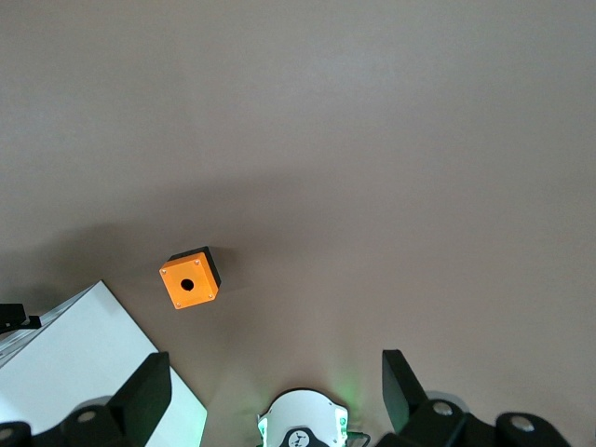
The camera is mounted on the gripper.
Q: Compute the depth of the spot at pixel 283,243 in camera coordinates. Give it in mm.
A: 650 mm
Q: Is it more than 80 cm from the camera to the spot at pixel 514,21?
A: no
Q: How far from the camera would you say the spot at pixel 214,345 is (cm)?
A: 71.1 cm
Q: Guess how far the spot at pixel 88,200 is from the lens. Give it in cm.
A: 62.1 cm
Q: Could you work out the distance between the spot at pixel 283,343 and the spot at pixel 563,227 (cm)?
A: 56.4 cm
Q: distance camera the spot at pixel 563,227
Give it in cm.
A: 64.8 cm
